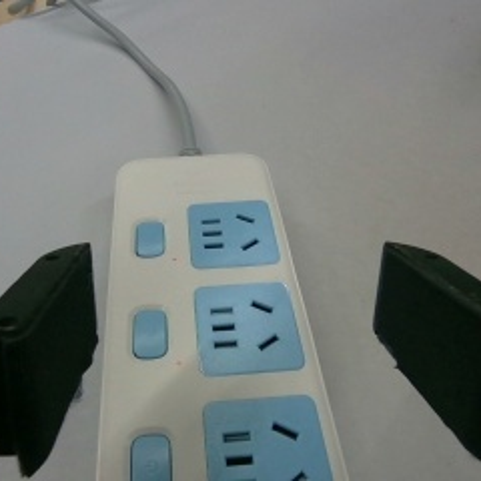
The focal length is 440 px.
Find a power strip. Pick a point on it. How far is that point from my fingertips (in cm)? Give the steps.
Where the fingertips would meet: pixel (239, 269), depth ~ 11.4 cm
Power strip: pixel (219, 415), depth ~ 13.2 cm
Ahead = object depth - fingertip depth = 13.2 - 11.4 = 1.8 cm
Right of the fingertips ~ -0.4 cm
Down from the fingertips ~ 4.6 cm
Total distance = sqrt(ahead**2 + right**2 + down**2) = sqrt(1.8**2 + (-0.4)**2 + 4.6**2) = 5.0 cm
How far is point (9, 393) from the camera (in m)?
0.067
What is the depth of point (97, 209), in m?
0.228
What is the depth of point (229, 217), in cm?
18.3
